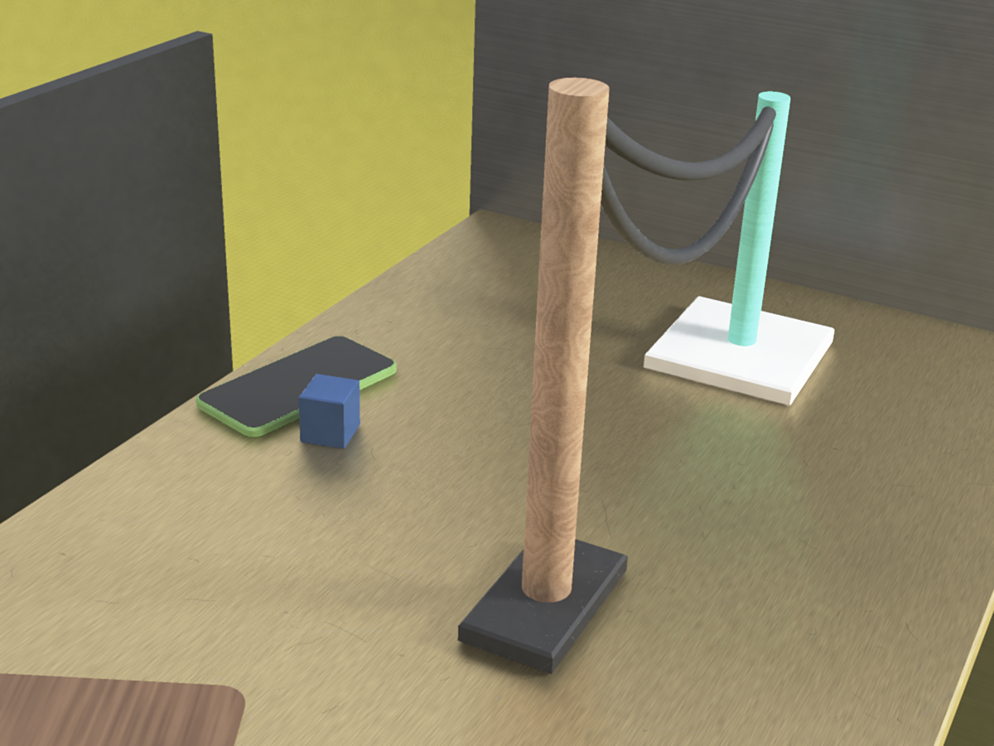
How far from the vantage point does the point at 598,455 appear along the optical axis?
1.006 metres

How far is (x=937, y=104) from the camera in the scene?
3.758ft

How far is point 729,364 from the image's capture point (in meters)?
1.102

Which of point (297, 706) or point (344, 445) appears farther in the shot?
point (344, 445)

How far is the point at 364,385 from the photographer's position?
1.074 meters

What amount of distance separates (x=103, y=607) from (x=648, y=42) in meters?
0.694

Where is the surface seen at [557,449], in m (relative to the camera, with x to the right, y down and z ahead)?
(0.033, 0.042, 0.782)

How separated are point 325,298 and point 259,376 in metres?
1.603

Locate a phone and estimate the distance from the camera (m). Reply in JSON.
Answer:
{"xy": [285, 380], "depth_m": 1.069}

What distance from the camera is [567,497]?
80.0 centimetres

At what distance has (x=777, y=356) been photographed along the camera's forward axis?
3.664 feet

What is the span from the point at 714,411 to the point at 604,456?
0.364 ft

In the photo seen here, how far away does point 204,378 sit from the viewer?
164.4cm

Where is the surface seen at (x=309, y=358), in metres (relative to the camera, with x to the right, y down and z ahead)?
(-0.146, -0.011, 1.100)

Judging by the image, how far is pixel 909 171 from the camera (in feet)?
3.870

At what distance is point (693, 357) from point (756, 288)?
72 millimetres

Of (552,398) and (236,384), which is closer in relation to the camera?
(552,398)

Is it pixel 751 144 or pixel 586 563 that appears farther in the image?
pixel 751 144
